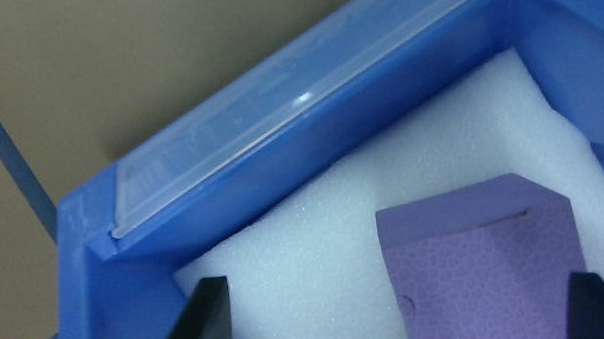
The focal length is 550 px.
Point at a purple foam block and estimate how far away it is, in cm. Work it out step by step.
Location: (482, 256)
Endpoints: (400, 308), (584, 264)
Apparent size = √((584 − 400)² + (308 − 264)²) = 189 px
Actual size ≈ 5.6 cm
Depth = focal length × actual size / apparent size = 550 × 5.6 / 189 = 16.3 cm
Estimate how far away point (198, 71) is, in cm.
26.1
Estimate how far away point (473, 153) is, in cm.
22.5
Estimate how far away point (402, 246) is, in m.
0.166
